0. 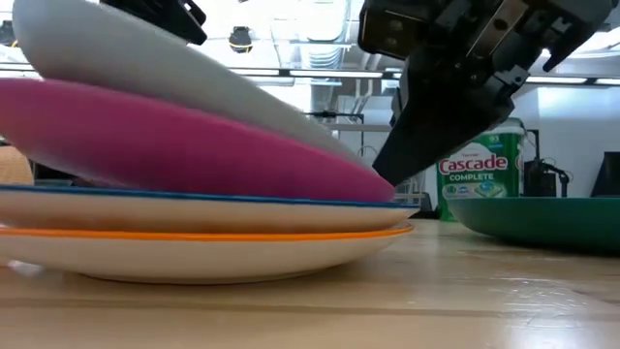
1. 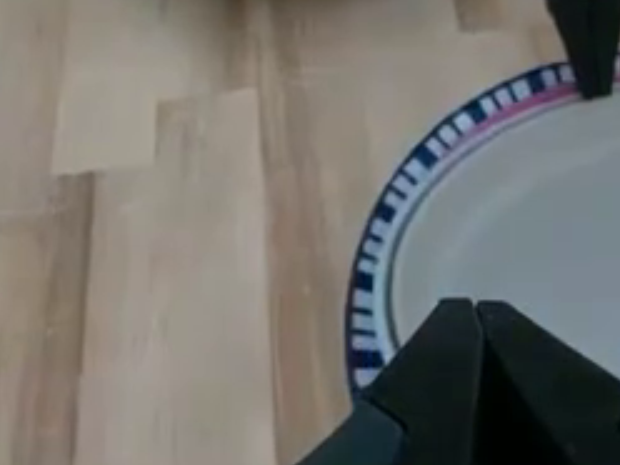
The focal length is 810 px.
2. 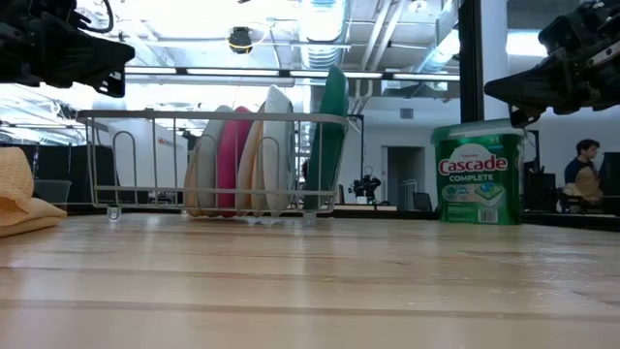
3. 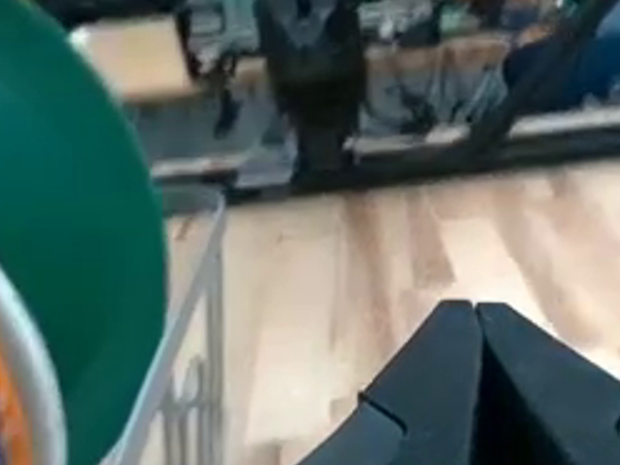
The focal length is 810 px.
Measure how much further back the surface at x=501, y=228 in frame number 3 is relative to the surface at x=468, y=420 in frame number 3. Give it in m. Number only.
0.664
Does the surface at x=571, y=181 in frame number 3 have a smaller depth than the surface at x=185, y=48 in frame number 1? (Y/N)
N
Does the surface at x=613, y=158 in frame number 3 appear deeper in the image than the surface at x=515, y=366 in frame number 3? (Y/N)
Y
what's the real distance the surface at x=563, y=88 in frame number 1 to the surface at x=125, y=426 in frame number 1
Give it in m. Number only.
0.196
